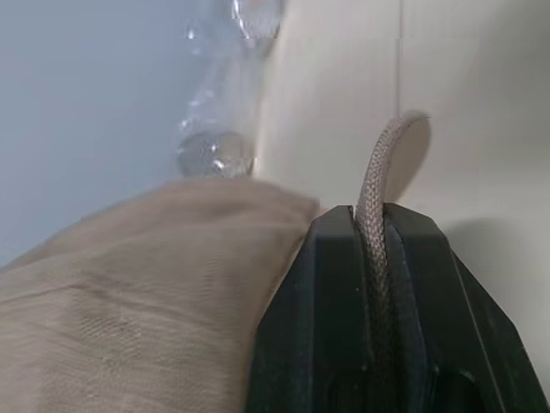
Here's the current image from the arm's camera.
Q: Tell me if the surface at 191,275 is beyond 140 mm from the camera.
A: No
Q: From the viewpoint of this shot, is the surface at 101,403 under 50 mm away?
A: No
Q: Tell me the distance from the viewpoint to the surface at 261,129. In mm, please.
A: 513 mm
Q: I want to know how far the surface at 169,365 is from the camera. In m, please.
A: 0.077 m
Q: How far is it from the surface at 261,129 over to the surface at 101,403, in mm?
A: 451 mm
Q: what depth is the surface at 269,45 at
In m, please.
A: 0.506 m
